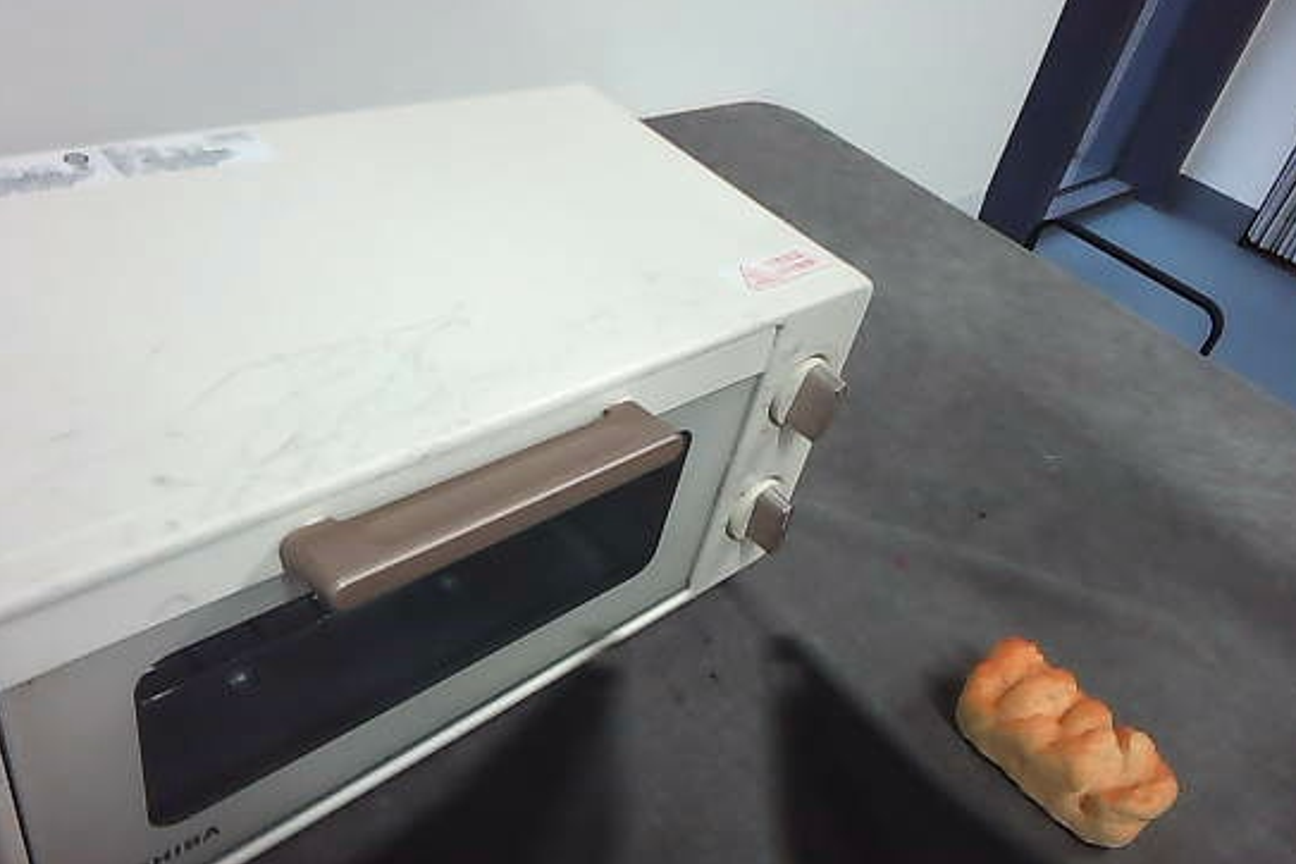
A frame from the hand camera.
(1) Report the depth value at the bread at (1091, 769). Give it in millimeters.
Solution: 507 mm
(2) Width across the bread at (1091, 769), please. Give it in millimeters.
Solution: 56 mm
